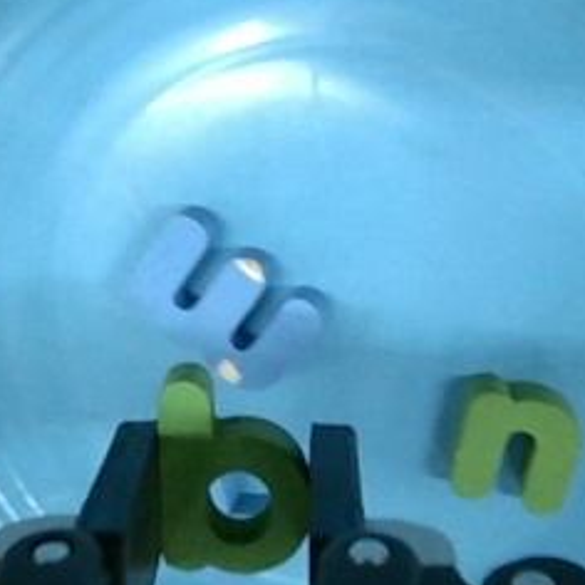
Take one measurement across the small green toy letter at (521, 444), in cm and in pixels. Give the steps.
Actual size ≈ 2.3 cm
Edges: (460, 432), (576, 456)
Size in pixels = √((576 - 460)² + (456 - 432)²) = 118 px
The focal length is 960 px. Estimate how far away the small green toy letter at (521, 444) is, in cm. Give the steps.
Depth = focal length × actual size / size in pixels = 960 × 2.3 / 118 = 18.7 cm
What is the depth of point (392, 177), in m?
0.189
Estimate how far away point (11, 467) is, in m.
0.208
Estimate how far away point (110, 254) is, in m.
0.199
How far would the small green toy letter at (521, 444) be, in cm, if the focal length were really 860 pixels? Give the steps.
Depth = focal length × actual size / size in pixels = 860 × 2.3 / 118 = 16.8 cm
